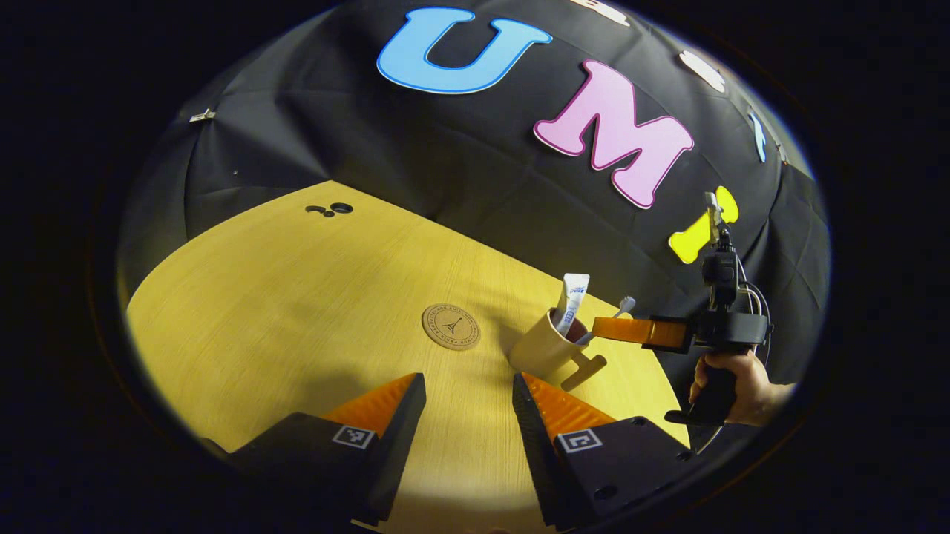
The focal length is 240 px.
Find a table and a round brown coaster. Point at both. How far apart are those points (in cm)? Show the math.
Table: at (282, 297), depth: about 22.2 cm
Round brown coaster: at (451, 326), depth: about 32.5 cm
Offset in the image plane: about 21.1 cm
Depth offset = 32.5 - 22.2 = 10.3 cm
Straight-line distance = sqrt(offset in the image plane^2 + depth offset^2) = sqrt(21.1^2 + 10.3^2) = 23.5 cm
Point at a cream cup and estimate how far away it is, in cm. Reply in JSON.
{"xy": [545, 348], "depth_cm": 27.2}
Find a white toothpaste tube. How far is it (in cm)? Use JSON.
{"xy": [574, 293], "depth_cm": 29.8}
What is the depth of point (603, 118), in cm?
34.5
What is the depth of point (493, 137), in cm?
42.3
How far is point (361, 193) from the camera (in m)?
0.57
